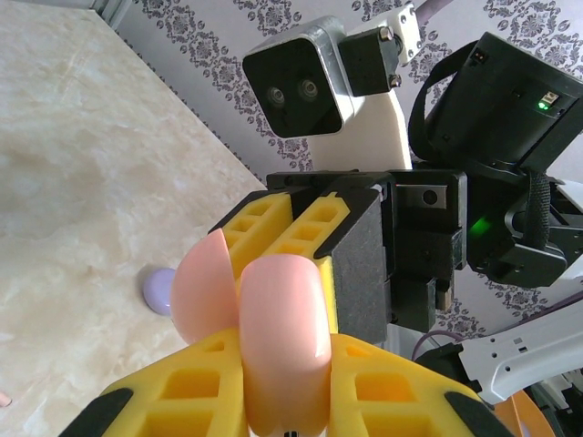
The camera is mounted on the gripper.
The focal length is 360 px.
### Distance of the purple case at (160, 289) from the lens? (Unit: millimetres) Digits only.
344

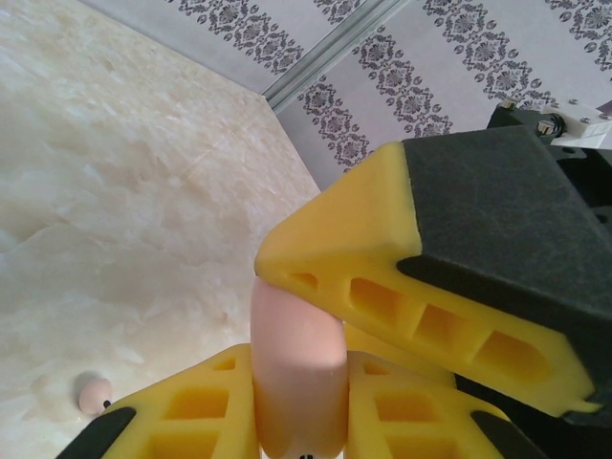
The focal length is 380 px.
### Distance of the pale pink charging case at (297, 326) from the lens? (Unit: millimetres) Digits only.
74

